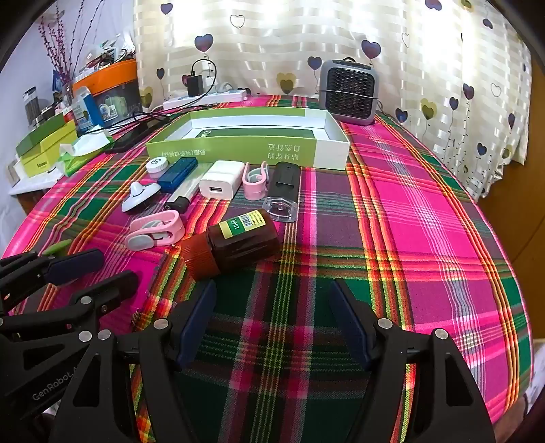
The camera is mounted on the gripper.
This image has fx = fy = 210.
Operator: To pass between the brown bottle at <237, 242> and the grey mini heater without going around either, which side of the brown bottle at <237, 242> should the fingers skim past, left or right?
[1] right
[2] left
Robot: 1
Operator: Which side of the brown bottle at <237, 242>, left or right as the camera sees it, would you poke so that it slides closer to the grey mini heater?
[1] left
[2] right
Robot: 1
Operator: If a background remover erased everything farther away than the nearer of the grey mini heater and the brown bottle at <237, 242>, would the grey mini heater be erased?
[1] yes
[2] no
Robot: 1
